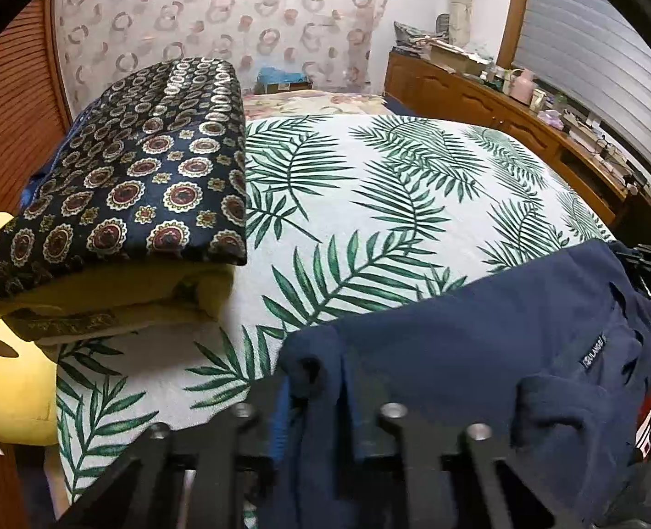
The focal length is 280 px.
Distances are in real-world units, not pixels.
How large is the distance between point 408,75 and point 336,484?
225.2 cm

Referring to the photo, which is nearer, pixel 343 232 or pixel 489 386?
pixel 489 386

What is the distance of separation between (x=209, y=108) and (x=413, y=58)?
2.105 meters

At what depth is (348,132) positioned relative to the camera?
0.291m

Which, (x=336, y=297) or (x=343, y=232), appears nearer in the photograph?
(x=336, y=297)

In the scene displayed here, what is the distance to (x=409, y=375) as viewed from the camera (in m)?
0.115

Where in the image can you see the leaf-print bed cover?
(371, 200)

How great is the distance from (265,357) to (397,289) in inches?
3.22

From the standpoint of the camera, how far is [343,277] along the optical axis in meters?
0.158

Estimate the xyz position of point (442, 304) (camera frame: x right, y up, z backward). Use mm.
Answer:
(63, -21, -141)

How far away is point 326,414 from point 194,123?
15.9 centimetres

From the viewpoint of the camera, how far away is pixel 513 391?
0.359 ft

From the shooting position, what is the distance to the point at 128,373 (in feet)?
0.348

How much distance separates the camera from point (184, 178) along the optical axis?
10.2 cm

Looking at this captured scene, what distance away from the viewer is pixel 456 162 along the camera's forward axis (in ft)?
0.923

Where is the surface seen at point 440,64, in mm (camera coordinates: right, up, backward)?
(749, 1323, -1403)

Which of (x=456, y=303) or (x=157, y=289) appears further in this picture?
(x=456, y=303)

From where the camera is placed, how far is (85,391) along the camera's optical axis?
9.4cm
